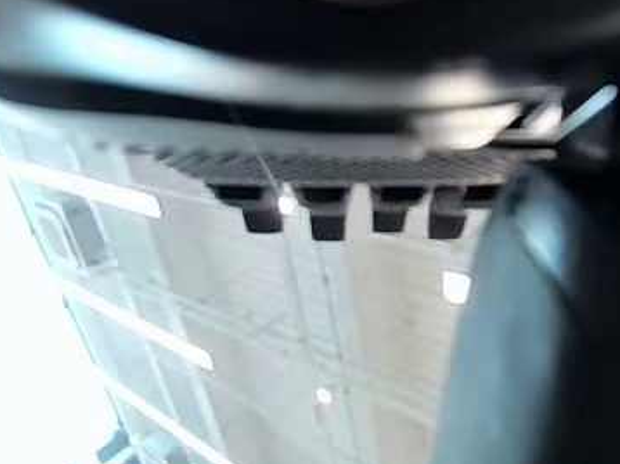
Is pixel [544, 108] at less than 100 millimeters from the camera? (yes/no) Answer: yes
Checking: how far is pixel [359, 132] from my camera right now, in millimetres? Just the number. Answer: 61
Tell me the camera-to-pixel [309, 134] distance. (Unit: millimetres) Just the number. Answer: 63
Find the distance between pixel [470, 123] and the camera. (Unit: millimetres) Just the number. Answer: 59
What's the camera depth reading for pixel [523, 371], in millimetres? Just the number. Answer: 52
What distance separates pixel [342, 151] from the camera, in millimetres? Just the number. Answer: 67
